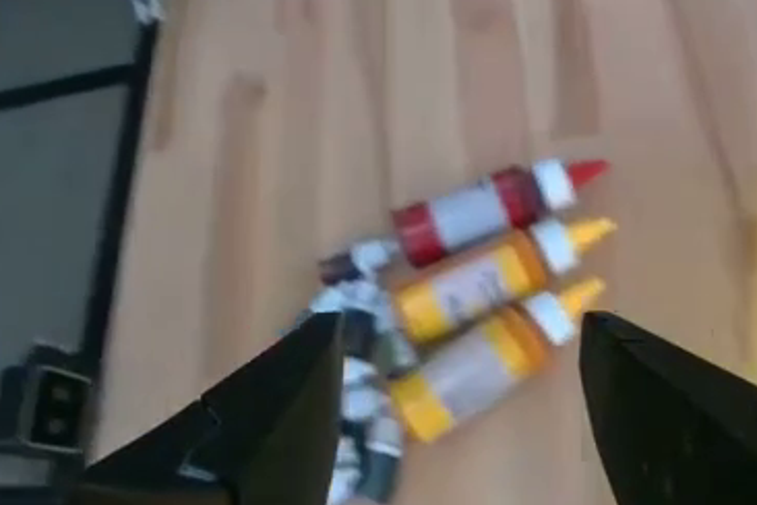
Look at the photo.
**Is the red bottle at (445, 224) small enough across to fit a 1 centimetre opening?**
no

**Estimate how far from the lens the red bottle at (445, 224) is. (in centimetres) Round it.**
approximately 36 centimetres

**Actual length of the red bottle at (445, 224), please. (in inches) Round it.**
approximately 5 inches

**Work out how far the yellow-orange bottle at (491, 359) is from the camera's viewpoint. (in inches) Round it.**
approximately 13 inches

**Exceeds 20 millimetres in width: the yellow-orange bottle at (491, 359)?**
yes

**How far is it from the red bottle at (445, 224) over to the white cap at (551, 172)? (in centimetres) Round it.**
approximately 6 centimetres

